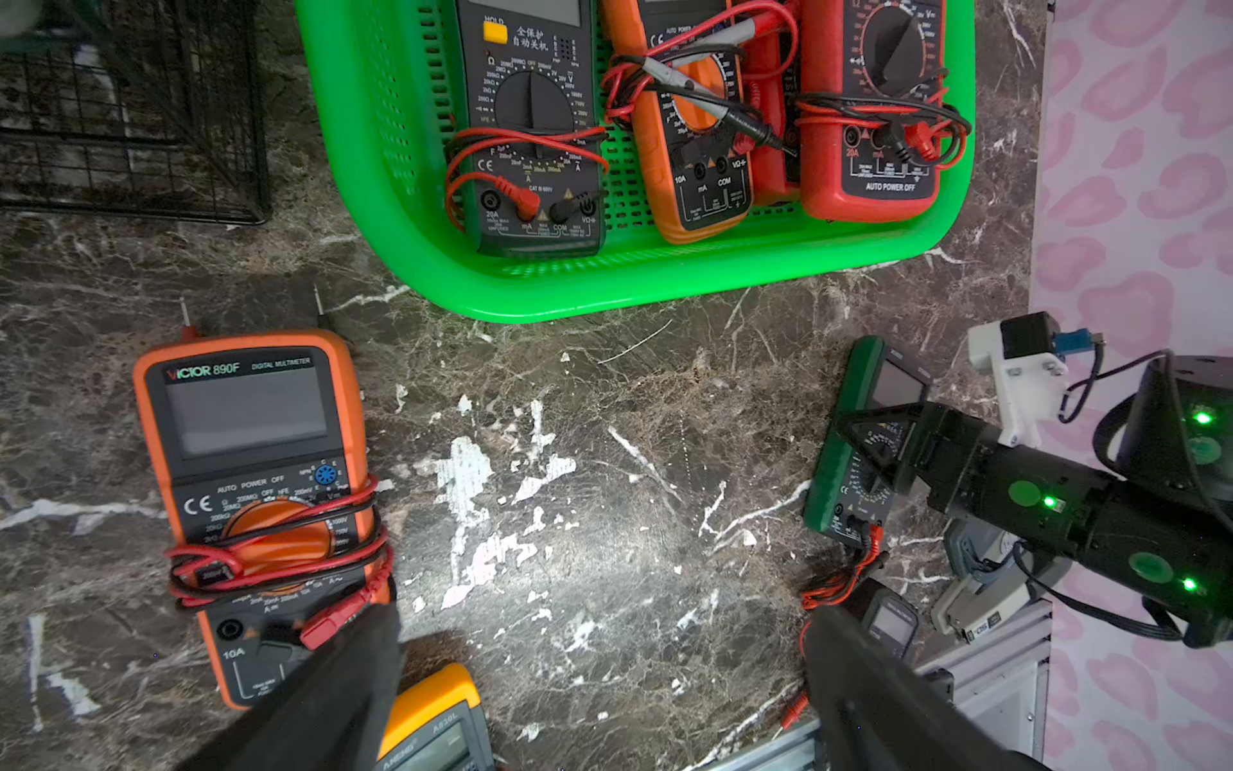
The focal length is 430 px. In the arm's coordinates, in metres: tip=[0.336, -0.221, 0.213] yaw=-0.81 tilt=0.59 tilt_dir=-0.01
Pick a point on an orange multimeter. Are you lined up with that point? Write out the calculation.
Orange multimeter: at (250, 405)
Where the gripper would land: (473, 452)
Offset right in the picture ≈ -0.103 m
Offset up in the picture ≈ 0.037 m
Picture right, in the arm's axes = (cos(yaw), sin(yaw)) = (cos(-0.81), sin(-0.81)) = (0.689, -0.724)
Picture up, in the arm's axes = (-sin(yaw), cos(yaw)) = (0.724, 0.689)
Move = offset right × picture right + offset up × picture up = -0.103 × (0.689, -0.724) + 0.037 × (0.724, 0.689) = (-0.044, 0.100) m
Target = tip + move = (0.336, -0.221) + (-0.044, 0.100) = (0.292, -0.121) m
Distance to move = √((-0.044)² + 0.100²) = 0.109 m
Lined up (within 0.02 m)? 0.109 ≥ 0.02, so no
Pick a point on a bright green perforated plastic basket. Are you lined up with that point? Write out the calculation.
Bright green perforated plastic basket: at (408, 114)
Where the gripper would land: (473, 452)
Offset right in the picture ≈ -0.033 m
Offset up in the picture ≈ 0.182 m
Picture right, in the arm's axes = (cos(yaw), sin(yaw)) = (cos(-0.81), sin(-0.81)) = (0.689, -0.724)
Picture up, in the arm's axes = (-sin(yaw), cos(yaw)) = (0.724, 0.689)
Move = offset right × picture right + offset up × picture up = -0.033 × (0.689, -0.724) + 0.182 × (0.724, 0.689) = (0.109, 0.149) m
Target = tip + move = (0.336, -0.221) + (0.109, 0.149) = (0.445, -0.072) m
Distance to move = √(0.109² + 0.149²) = 0.185 m
Lined up (within 0.02 m)? 0.185 ≥ 0.02, so no
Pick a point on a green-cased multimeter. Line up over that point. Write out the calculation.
Green-cased multimeter: at (888, 378)
Where the gripper would land: (473, 452)
Offset right in the picture ≈ 0.348 m
Offset up in the picture ≈ 0.038 m
Picture right, in the arm's axes = (cos(yaw), sin(yaw)) = (cos(-0.81), sin(-0.81)) = (0.689, -0.724)
Picture up, in the arm's axes = (-sin(yaw), cos(yaw)) = (0.724, 0.689)
Move = offset right × picture right + offset up × picture up = 0.348 × (0.689, -0.724) + 0.038 × (0.724, 0.689) = (0.267, -0.226) m
Target = tip + move = (0.336, -0.221) + (0.267, -0.226) = (0.603, -0.447) m
Distance to move = √(0.267² + (-0.226)²) = 0.350 m
Lined up to begin with (within 0.02 m)? 0.350 ≥ 0.02, so no
